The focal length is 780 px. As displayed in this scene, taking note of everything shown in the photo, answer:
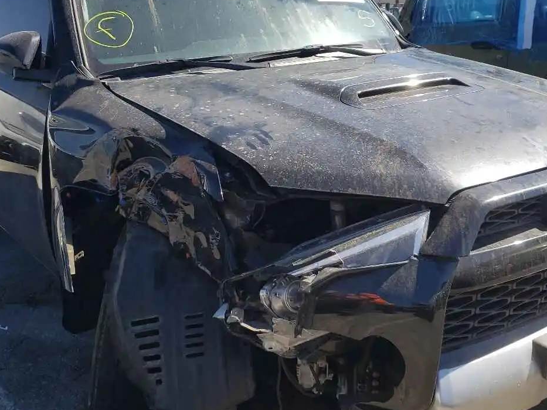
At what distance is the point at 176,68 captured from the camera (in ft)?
11.0

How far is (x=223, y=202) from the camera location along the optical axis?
242 centimetres

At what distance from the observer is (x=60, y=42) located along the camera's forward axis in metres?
3.39

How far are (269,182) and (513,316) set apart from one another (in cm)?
94

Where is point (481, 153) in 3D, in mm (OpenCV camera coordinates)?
(674, -168, 2496)

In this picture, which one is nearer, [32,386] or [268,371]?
[268,371]

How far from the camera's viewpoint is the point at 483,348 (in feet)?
7.92

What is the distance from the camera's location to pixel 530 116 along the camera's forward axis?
2797 millimetres

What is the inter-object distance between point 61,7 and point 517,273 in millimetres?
2275

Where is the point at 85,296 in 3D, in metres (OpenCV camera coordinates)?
(-0.76, 0.37, 3.17)

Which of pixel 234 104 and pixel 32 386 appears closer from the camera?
pixel 234 104

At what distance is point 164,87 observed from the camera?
3.07 metres

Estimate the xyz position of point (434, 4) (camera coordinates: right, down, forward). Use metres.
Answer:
(1.37, -1.71, 6.56)

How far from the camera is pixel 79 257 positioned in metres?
3.05

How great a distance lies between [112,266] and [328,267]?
911 millimetres

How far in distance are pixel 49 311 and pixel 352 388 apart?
2.67 metres

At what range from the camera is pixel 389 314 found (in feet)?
7.09

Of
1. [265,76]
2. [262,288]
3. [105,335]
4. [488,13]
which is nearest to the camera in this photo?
[262,288]

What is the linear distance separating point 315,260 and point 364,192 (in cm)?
31

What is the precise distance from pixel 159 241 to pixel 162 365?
1.36 ft

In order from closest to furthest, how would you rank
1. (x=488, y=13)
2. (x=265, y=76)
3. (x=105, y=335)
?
(x=105, y=335) → (x=265, y=76) → (x=488, y=13)

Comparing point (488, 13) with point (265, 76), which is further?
point (488, 13)

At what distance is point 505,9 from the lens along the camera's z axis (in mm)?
5824
